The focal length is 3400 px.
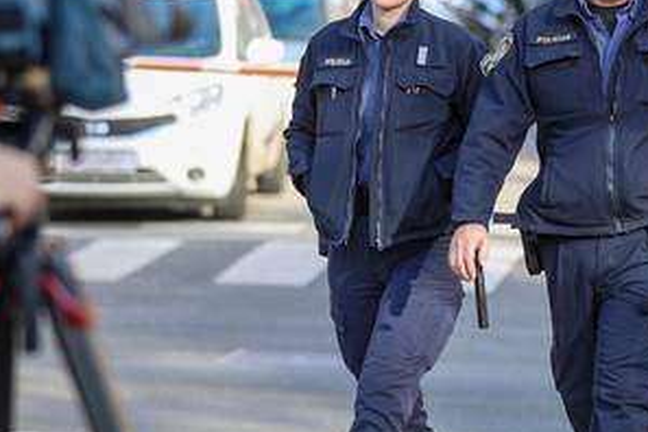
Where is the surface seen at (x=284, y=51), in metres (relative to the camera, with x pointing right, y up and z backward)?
(-0.28, 1.17, -24.17)

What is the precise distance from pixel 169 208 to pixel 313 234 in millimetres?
2269

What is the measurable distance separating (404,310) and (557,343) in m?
0.42

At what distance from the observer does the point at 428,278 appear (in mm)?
9113

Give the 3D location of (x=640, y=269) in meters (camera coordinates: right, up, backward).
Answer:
(0.82, -0.14, -8.76)

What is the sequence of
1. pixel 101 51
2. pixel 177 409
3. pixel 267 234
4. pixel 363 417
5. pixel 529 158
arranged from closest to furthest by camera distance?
pixel 101 51 < pixel 363 417 < pixel 177 409 < pixel 267 234 < pixel 529 158

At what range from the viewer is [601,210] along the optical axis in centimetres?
876

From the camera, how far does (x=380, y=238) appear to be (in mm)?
9047

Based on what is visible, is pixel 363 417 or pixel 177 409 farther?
pixel 177 409

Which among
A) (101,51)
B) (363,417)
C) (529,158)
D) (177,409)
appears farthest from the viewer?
(529,158)

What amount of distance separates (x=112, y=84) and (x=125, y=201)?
1923 centimetres

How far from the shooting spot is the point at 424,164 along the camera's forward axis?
30.1ft

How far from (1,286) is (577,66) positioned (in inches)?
179

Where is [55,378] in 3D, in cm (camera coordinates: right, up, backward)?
(-125, -76, -1592)

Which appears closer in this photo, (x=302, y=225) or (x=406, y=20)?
(x=406, y=20)

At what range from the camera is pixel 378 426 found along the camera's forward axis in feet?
29.4

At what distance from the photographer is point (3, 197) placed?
4.35 m

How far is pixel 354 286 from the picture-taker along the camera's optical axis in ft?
30.2

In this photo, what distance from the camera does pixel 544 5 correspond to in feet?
29.2

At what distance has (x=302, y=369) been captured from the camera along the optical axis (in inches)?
626

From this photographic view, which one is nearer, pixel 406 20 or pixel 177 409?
pixel 406 20

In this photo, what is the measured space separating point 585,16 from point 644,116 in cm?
31

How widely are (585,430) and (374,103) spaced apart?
1.06 meters
